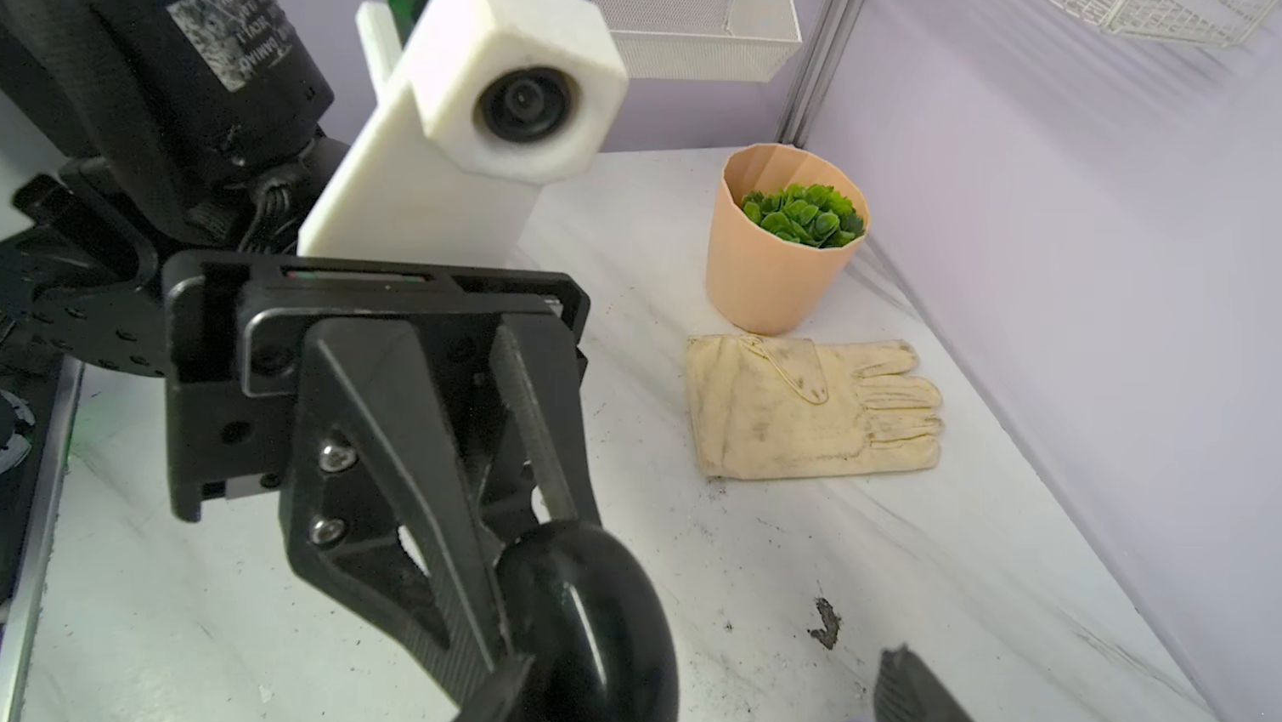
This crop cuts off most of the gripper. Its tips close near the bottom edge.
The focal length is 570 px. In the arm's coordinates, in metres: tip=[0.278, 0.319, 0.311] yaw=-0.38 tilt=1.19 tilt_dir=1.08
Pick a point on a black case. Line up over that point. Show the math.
Black case: pixel (604, 675)
Going straight down, the gripper lands at: (685, 694)
Error right in the image ~ -0.015 m
Error up in the image ~ 0.002 m
Image right, in the arm's axes = (cos(yaw), sin(yaw)) = (cos(-0.38), sin(-0.38)) = (0.929, -0.371)
Image up, in the arm's axes = (-sin(yaw), cos(yaw)) = (0.371, 0.929)
Move = error right * image right + error up * image up = -0.015 * (0.929, -0.371) + 0.002 * (0.371, 0.929) = (-0.013, 0.007) m
New position = tip + move = (0.278, 0.319) + (-0.013, 0.007) = (0.265, 0.326) m
Distance to move = sqrt((-0.013)**2 + 0.007**2) = 0.015 m
Lined up to begin with (within 0.02 m)? 0.015 < 0.02, so yes
